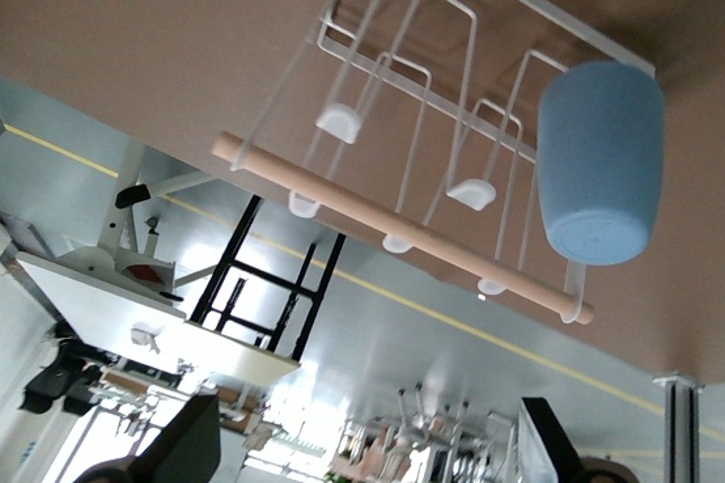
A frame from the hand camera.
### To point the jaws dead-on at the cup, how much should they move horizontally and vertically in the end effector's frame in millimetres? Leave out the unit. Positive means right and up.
114, 80

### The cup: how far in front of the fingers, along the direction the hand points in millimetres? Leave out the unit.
109

